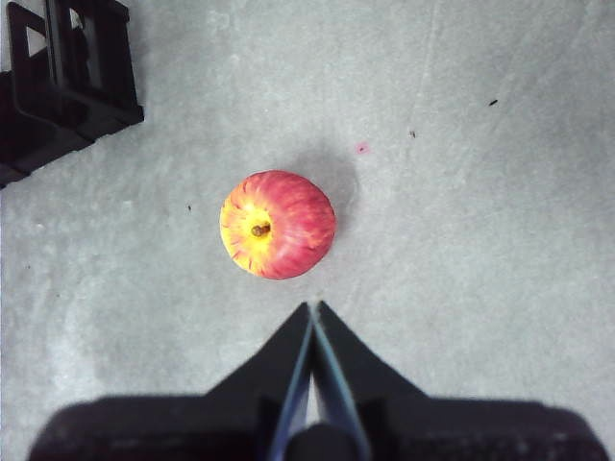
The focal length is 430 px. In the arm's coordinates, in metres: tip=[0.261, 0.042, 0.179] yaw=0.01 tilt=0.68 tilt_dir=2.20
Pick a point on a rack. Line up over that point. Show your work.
Rack: pixel (61, 78)
Where the gripper would land: (423, 308)
Error right in the picture: about -0.256 m
Error up in the picture: about 0.176 m
Picture right, in the arm's axes = (cos(yaw), sin(yaw)) = (cos(0.01), sin(0.01)) = (1.000, 0.010)
Picture up, in the arm's axes = (-sin(yaw), cos(yaw)) = (-0.010, 1.000)
Move = error right * picture right + error up * picture up = -0.256 * (1.000, 0.010) + 0.176 * (-0.010, 1.000) = (-0.258, 0.173) m
New position = tip + move = (0.261, 0.042) + (-0.258, 0.173) = (0.003, 0.215) m
Length of the move = sqrt((-0.258)^2 + 0.173^2) = 0.311 m
Lined up before the move (within 0.02 m)? 0.311 >= 0.02, so no
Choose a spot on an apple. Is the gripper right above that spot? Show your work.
Apple: pixel (280, 224)
Where the gripper would land: (423, 308)
Error right in the picture: about -0.072 m
Error up in the picture: about 0.051 m
Picture right, in the arm's axes = (cos(yaw), sin(yaw)) = (cos(0.01), sin(0.01)) = (1.000, 0.010)
Picture up, in the arm's axes = (-sin(yaw), cos(yaw)) = (-0.010, 1.000)
Move = error right * picture right + error up * picture up = -0.072 * (1.000, 0.010) + 0.051 * (-0.010, 1.000) = (-0.073, 0.050) m
New position = tip + move = (0.261, 0.042) + (-0.073, 0.050) = (0.188, 0.092) m
Length of the move = sqrt((-0.073)^2 + 0.050^2) = 0.088 m
Lined up (within 0.02 m)? 0.088 >= 0.02, so no
